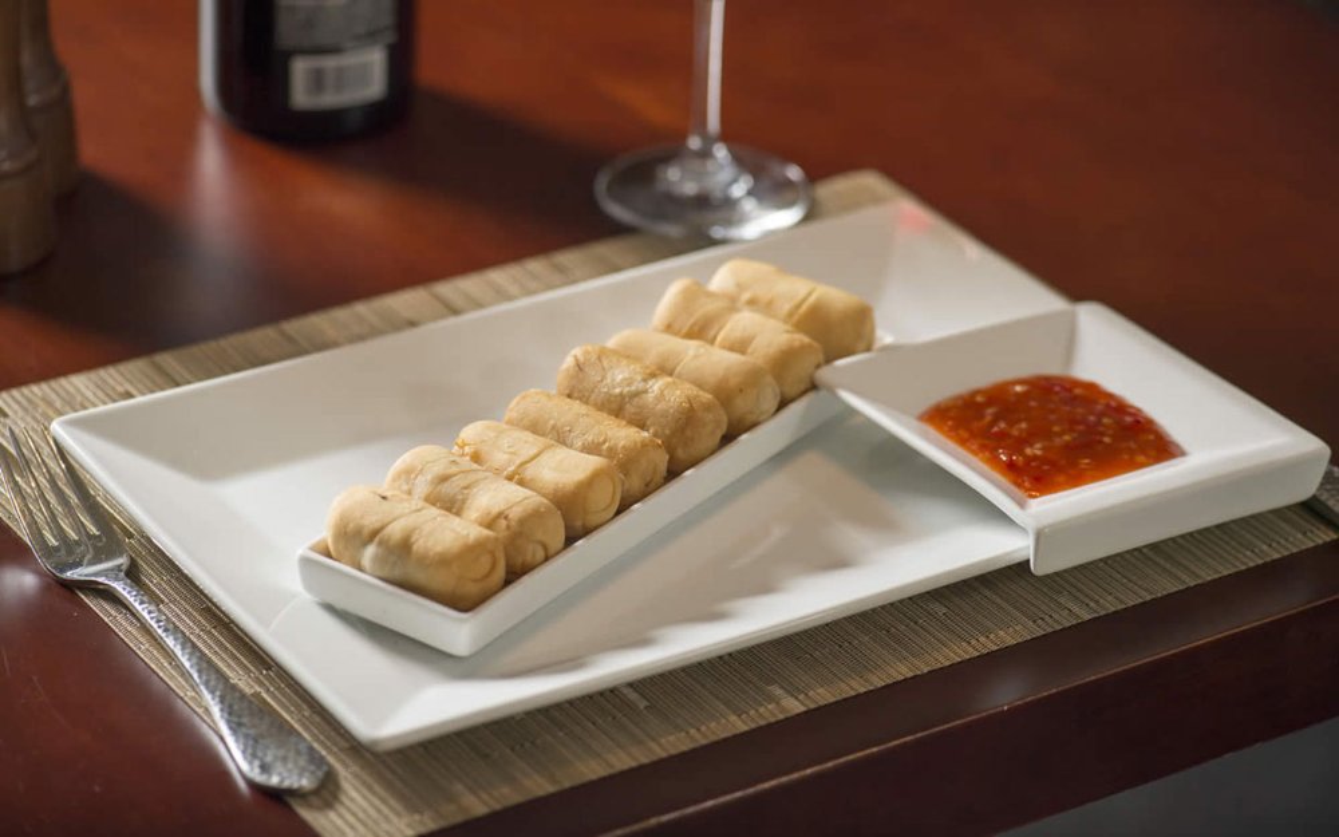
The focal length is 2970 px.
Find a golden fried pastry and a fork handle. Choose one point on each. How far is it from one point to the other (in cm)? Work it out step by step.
Golden fried pastry: pixel (482, 504), depth: about 84.8 cm
Fork handle: pixel (232, 707), depth: about 81.4 cm
Offset across the image: about 8.6 cm
Depth offset = 84.8 - 81.4 = 3.4 cm
Straight-line distance = sqrt(offset across the image^2 + depth offset^2) = sqrt(8.6^2 + 3.4^2) = 9.2 cm
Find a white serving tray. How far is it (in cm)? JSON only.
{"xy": [624, 610], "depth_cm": 86.1}
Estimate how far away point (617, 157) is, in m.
1.19
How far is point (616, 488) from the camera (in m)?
0.87
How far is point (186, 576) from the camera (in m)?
0.88
